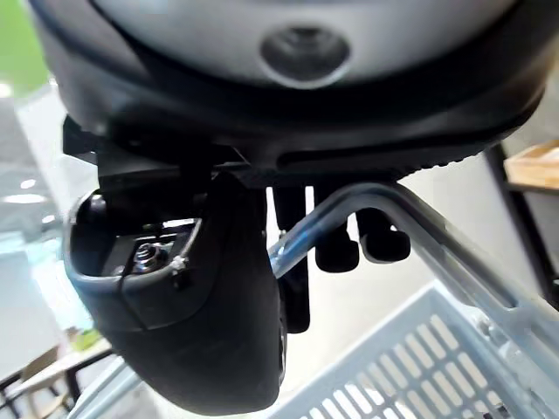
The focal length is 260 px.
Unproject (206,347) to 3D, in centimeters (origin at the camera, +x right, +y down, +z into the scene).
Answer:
(-1.9, 3.2, 6.3)

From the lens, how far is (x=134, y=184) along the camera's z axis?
6.1cm

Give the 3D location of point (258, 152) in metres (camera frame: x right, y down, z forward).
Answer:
(-0.006, -0.015, 0.063)

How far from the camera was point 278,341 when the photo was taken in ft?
0.285

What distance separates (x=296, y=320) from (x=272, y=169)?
0.086 m

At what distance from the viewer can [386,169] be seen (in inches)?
2.96

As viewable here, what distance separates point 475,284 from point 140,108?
0.100m

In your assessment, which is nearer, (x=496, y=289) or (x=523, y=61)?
(x=523, y=61)

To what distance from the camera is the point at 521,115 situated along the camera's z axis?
0.063 meters

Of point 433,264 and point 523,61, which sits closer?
point 523,61

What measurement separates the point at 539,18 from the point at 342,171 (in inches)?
1.86

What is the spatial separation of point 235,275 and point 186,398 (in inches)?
1.66

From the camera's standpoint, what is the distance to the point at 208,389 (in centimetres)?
7.3

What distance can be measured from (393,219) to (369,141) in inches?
1.29

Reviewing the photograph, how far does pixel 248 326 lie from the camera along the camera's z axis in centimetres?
6.9

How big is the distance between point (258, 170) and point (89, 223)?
4.0 cm

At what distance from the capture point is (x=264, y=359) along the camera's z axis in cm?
7.7

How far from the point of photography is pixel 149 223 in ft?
0.211

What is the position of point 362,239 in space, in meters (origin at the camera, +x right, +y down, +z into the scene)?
(0.036, 0.012, 0.125)

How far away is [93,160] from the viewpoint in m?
0.066

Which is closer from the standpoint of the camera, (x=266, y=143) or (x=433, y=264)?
(x=266, y=143)
